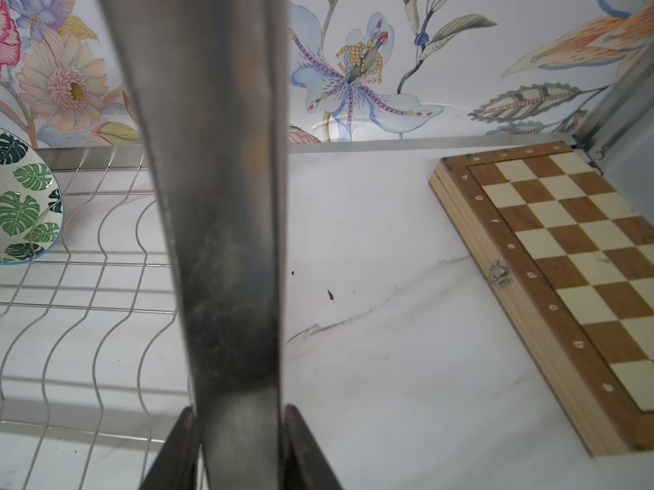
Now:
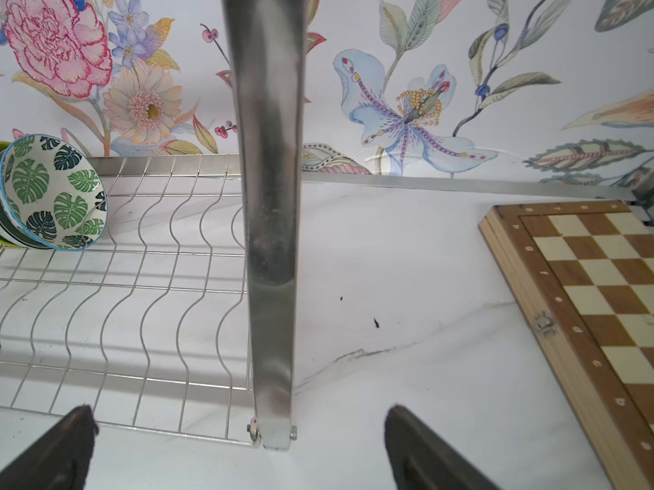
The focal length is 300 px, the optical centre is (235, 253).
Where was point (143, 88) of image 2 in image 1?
[61, 64]
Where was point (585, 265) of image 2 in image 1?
[534, 209]
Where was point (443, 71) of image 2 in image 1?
[379, 20]
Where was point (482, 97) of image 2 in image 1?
[422, 47]
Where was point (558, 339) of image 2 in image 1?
[514, 287]
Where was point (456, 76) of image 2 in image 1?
[393, 25]
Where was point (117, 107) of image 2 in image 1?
[35, 89]
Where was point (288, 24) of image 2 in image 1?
out of view
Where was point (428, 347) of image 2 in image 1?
[385, 313]
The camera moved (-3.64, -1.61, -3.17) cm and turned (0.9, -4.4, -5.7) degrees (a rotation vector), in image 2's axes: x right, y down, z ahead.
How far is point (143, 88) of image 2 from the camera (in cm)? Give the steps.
Match in image 1: (61, 64)
Lens distortion: small, but non-square pixels can throw off triangulation
Estimated depth ≈ 42.7 cm
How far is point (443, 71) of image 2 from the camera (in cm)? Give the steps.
Match in image 1: (379, 20)
Lens distortion: small, but non-square pixels can throw off triangulation
Estimated depth ≈ 33.6 cm
